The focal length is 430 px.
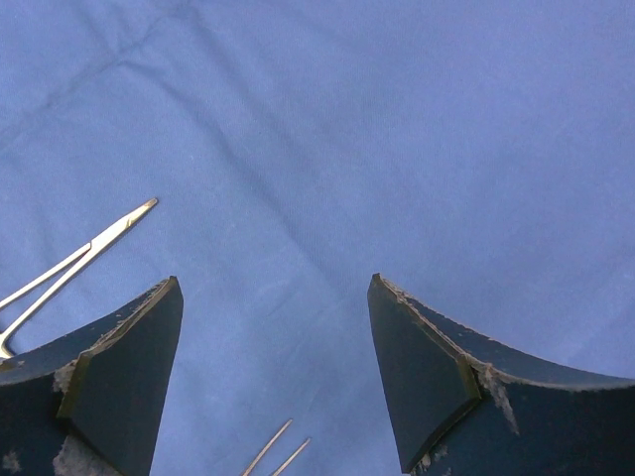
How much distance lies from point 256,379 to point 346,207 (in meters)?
0.111

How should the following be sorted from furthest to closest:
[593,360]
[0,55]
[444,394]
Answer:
[593,360] → [0,55] → [444,394]

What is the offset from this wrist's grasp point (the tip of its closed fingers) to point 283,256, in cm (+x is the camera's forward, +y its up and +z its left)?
(9.8, 0.7, 0.5)

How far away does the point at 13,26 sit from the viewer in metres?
0.230

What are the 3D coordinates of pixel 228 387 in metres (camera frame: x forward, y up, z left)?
(0.235, -0.083, 0.050)

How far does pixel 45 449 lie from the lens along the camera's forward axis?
5.9 cm

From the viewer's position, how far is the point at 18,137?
0.226 metres

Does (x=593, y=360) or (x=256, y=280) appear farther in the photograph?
(x=593, y=360)

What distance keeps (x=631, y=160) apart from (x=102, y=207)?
1.087 ft

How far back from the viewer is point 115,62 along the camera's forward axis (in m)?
0.239

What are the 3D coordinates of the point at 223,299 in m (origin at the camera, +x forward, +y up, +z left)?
(0.239, -0.035, 0.053)

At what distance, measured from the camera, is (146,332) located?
10.4 centimetres

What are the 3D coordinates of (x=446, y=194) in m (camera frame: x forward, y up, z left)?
(0.270, 0.026, -0.078)

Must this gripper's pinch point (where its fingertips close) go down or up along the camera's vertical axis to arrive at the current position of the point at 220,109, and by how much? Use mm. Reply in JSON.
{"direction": "up", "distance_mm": 93}

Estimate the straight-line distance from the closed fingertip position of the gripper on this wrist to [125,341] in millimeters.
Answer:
65

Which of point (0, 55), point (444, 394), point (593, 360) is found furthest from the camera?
point (593, 360)

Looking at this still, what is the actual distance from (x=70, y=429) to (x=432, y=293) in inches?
8.77

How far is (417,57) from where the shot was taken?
0.904 feet

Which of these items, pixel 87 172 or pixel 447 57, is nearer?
pixel 87 172

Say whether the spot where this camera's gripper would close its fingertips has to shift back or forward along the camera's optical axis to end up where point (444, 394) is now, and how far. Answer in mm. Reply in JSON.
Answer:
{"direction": "back", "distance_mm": 64}

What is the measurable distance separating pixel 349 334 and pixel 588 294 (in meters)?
0.154

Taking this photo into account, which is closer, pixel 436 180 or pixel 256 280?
pixel 256 280

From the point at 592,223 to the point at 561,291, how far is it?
0.049 metres

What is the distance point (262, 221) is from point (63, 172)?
0.378ft

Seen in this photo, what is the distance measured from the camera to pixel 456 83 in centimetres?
27.9

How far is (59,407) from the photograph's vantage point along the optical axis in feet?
0.207

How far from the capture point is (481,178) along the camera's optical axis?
27.5 cm
